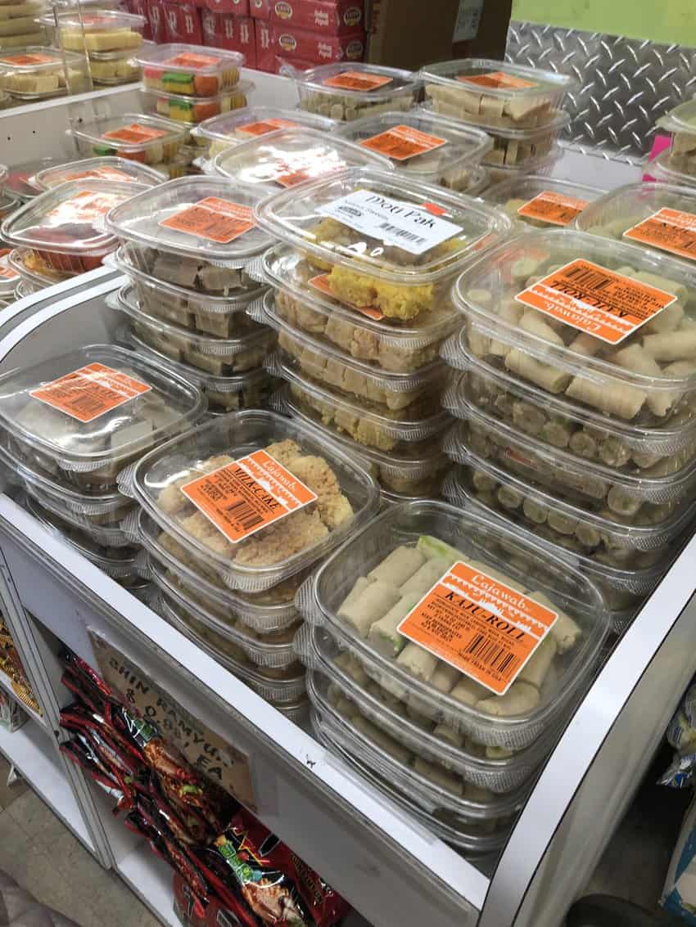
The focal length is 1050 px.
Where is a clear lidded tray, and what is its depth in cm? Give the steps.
Pixel: (480, 573)
Opposite edges: (327, 559), (589, 678)
Apparent span = √((589 − 327)² + (678 − 559)²) = 288 px
Actual span ≈ 16.5 cm
Depth = focal length × actual span ÷ apparent span = 1050 × 16.5 ÷ 288 = 60.2 cm
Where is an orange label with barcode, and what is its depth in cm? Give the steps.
Pixel: (597, 300)
Opposite edges: (519, 293), (671, 304)
Apparent span = √((671 − 519)² + (304 − 293)²) = 152 px
Actual span ≈ 8.9 cm
Depth = focal length × actual span ÷ apparent span = 1050 × 8.9 ÷ 152 = 61.5 cm
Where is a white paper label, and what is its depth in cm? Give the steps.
Pixel: (391, 222)
Opposite edges: (319, 207), (460, 232)
Apparent span = √((460 − 319)² + (232 − 207)²) = 143 px
Actual span ≈ 9.6 cm
Depth = focal length × actual span ÷ apparent span = 1050 × 9.6 ÷ 143 = 70.5 cm
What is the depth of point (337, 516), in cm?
66.7
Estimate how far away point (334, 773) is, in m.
0.592
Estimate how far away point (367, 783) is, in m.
0.593
